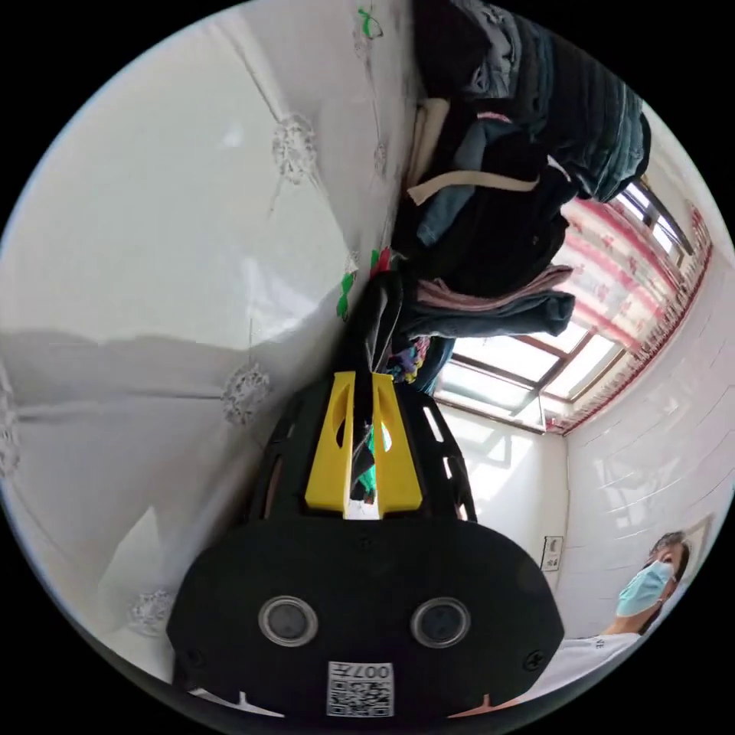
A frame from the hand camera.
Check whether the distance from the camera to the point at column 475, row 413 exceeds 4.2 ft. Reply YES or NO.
YES
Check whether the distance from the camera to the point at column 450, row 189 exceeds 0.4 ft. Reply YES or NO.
YES
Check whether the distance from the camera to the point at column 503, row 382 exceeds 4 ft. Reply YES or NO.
YES
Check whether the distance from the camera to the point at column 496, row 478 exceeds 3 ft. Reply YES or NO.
YES
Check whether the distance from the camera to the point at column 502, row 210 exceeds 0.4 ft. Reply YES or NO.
YES
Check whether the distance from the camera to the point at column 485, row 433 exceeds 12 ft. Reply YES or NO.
NO
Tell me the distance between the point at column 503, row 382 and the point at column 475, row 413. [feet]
2.1 ft
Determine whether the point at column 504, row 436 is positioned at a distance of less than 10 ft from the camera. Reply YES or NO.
YES
